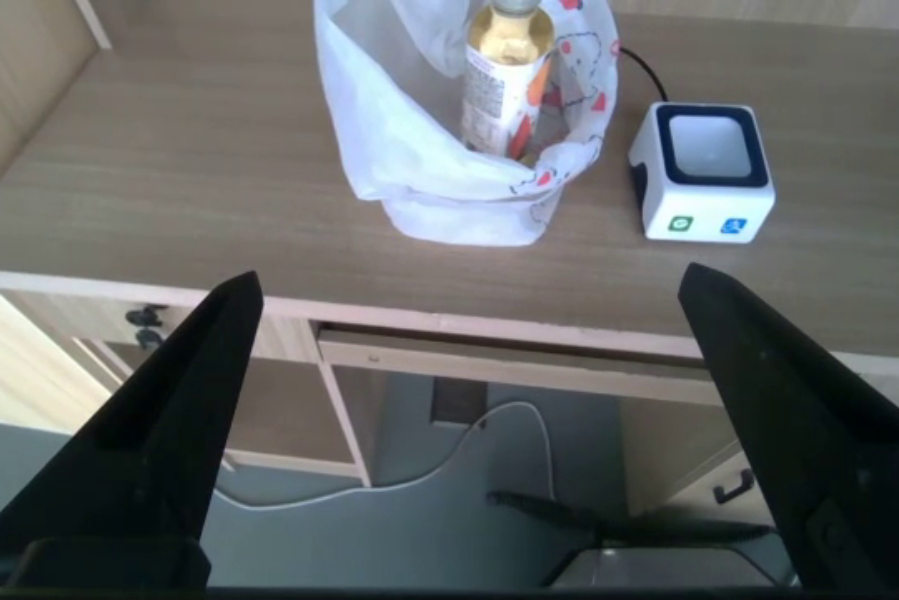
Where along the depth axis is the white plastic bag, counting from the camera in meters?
Around 0.552 m.

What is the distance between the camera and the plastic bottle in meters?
Around 0.421 m.

